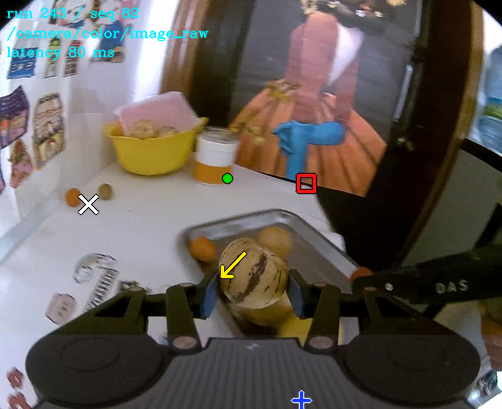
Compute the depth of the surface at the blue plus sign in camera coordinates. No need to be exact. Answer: 4 centimetres.
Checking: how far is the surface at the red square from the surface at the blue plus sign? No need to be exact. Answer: 87 centimetres.
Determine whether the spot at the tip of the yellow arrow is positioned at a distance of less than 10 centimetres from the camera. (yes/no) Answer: No.
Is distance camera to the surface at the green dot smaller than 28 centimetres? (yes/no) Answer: No.
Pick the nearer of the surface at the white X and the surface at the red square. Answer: The surface at the white X.
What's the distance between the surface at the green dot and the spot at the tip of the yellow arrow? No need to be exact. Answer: 36 centimetres.
